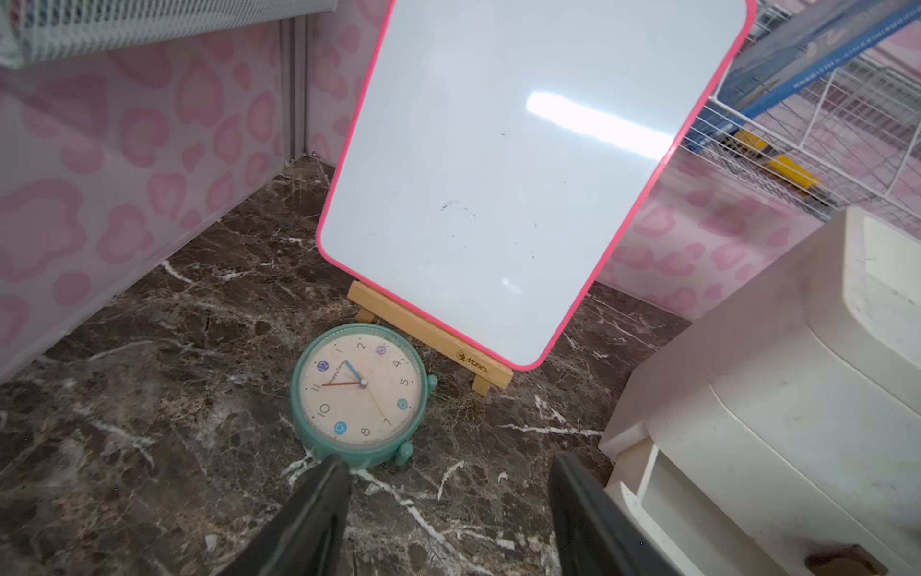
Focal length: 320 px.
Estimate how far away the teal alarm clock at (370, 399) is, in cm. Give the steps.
Physical span ≈ 12.0 cm
Edge pixels: (293, 372), (422, 418)
Apparent span = √((422 - 293)² + (418 - 372)²) = 137 px
Distance from the camera = focal length · physical span / apparent span = 320 · 12.0 / 137 = 28.0 cm
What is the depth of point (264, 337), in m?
0.33
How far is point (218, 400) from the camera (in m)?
0.28
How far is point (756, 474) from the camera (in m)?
0.26
